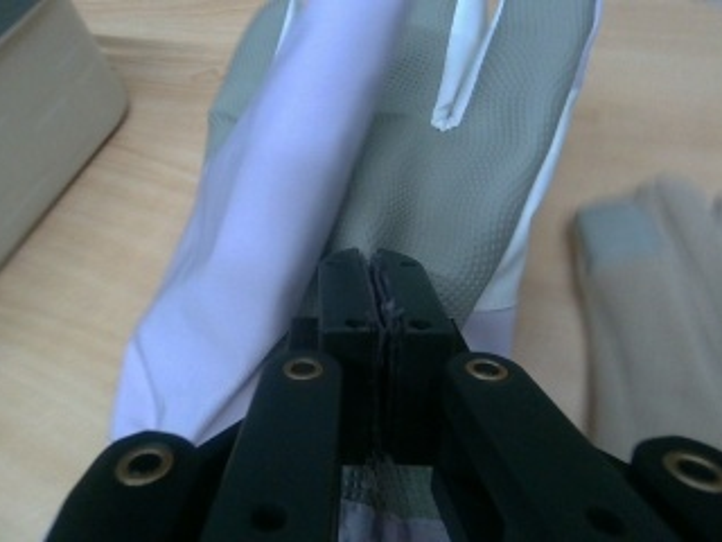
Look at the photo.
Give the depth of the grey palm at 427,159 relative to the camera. approx. 5.1 inches
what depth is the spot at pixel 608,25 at approx. 9.4 inches
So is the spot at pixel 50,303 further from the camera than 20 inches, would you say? no
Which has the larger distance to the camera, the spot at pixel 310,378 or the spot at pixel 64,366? the spot at pixel 64,366
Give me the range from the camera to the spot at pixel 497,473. approx. 2.2 inches
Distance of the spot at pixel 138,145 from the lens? approx. 9.9 inches
